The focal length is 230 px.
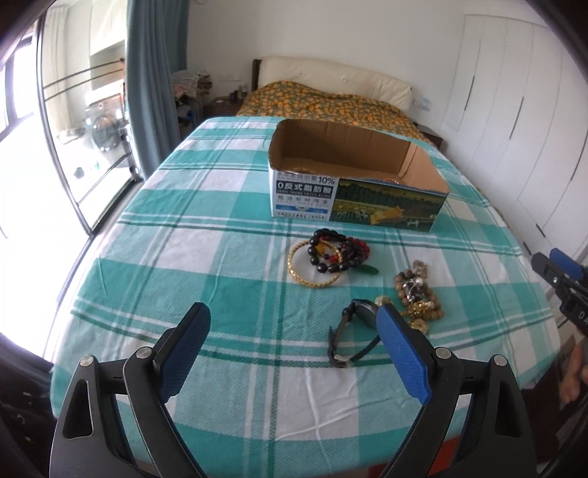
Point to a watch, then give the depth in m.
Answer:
(355, 331), 0.224 m

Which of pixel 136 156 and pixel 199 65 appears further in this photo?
pixel 199 65

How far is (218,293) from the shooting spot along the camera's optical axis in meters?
0.242

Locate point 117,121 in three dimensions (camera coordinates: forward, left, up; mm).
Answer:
(1379, 1597, 1120)

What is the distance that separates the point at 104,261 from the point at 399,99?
9.012 ft

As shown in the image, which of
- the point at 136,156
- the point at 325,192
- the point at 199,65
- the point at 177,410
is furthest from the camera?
the point at 199,65

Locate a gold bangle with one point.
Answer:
(314, 274)

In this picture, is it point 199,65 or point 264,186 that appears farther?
point 199,65

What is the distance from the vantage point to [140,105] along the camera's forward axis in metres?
1.153

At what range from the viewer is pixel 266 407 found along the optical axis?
0.163 meters

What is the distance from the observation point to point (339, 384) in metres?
0.183

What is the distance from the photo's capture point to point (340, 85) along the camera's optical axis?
186.2 centimetres

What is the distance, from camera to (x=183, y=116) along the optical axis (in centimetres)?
171.2

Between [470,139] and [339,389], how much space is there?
2784 millimetres

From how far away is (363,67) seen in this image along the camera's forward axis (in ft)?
5.988

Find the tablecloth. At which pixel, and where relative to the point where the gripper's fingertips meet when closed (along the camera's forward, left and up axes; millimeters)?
(221, 257), offset (145, 89, 17)

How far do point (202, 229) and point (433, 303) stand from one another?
328 mm

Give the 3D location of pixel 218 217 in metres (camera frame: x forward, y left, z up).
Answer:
(0.328, 0.111, 0.040)

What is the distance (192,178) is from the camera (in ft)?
1.313

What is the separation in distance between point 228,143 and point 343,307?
48.1 centimetres
